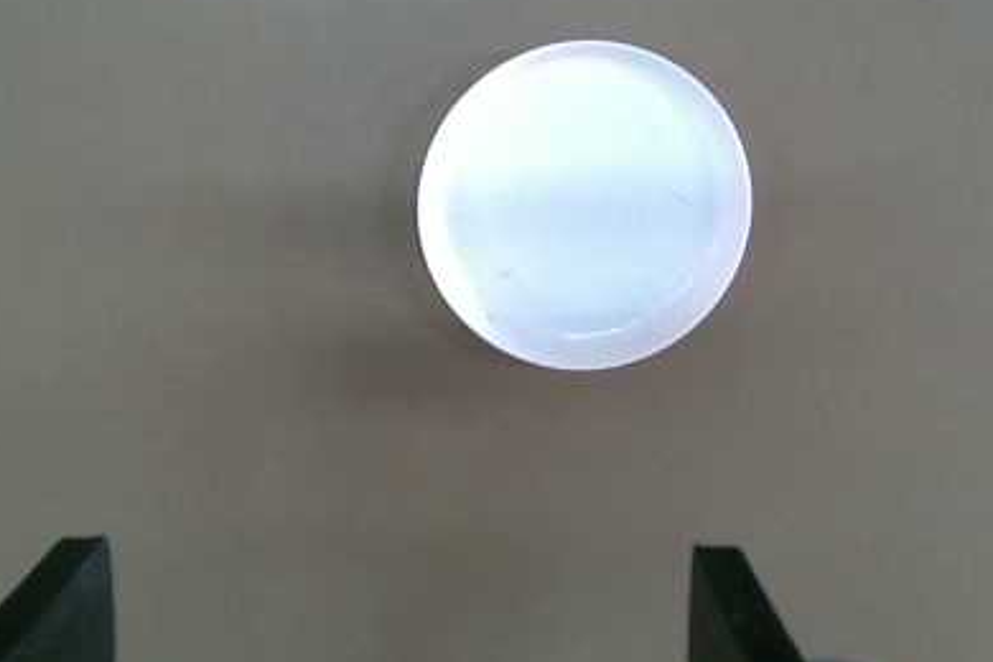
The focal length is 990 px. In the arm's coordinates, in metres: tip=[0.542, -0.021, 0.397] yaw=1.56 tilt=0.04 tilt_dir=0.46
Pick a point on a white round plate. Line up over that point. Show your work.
White round plate: pixel (584, 187)
Going straight down, the gripper lands at: (434, 211)
Offset right in the image ≈ 0.084 m
Offset up in the image ≈ 0.011 m
Image right, in the arm's axes = (cos(yaw), sin(yaw)) = (cos(1.56), sin(1.56)) = (0.011, 1.000)
Image up, in the arm's axes = (-sin(yaw), cos(yaw)) = (-1.000, 0.011)
Move = offset right * image right + offset up * image up = 0.084 * (0.011, 1.000) + 0.011 * (-1.000, 0.011) = (-0.010, 0.084) m
New position = tip + move = (0.542, -0.021) + (-0.010, 0.084) = (0.532, 0.063) m
Length of the move = sqrt((-0.010)^2 + 0.084^2) = 0.085 m
Lined up to begin with (within 0.02 m)? 0.085 >= 0.02, so no
